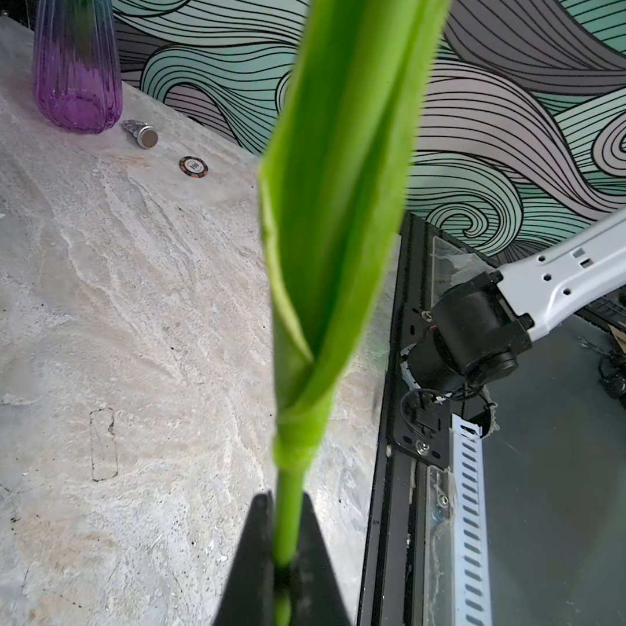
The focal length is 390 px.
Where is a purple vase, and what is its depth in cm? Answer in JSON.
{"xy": [77, 72], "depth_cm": 47.2}
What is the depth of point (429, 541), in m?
0.378
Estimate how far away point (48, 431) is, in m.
0.320
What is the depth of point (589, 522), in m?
0.463
